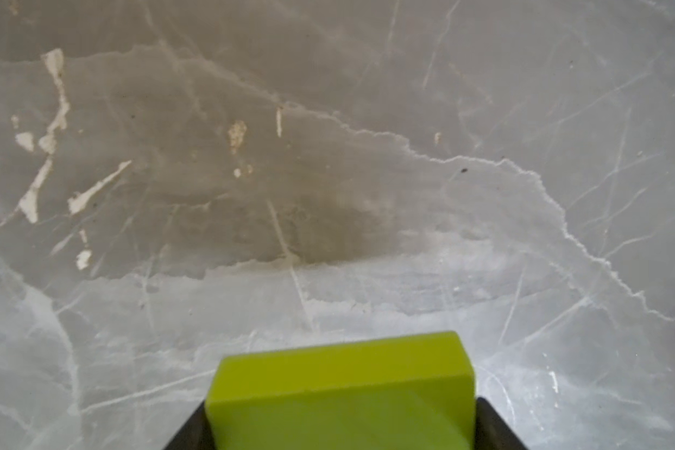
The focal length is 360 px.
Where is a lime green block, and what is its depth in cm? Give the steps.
Position in the image: (341, 416)
Endpoints: (213, 431), (474, 401)
Apparent size = √((474 - 213)² + (431 - 401)²) = 263 px
Actual size ≈ 5.9 cm
Distance from the camera = focal length · actual size / apparent size = 360 · 5.9 / 263 = 8.1 cm
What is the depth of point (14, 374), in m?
0.148
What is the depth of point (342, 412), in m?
0.081
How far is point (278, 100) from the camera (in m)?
0.135
